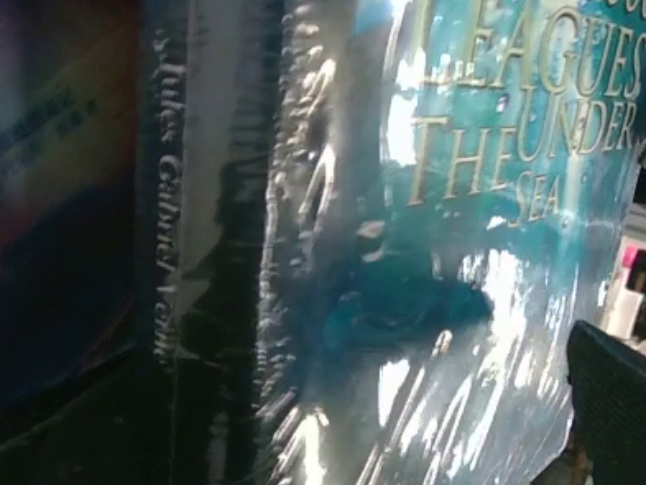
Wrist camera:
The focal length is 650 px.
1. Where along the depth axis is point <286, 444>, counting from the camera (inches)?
approx. 3.7 in
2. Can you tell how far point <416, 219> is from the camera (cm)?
approx. 10.3 cm
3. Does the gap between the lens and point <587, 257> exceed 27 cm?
nope
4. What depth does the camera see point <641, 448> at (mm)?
approx. 95 mm
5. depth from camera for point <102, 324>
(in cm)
approx. 14.2 cm
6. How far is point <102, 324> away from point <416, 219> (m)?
approx. 0.076 m
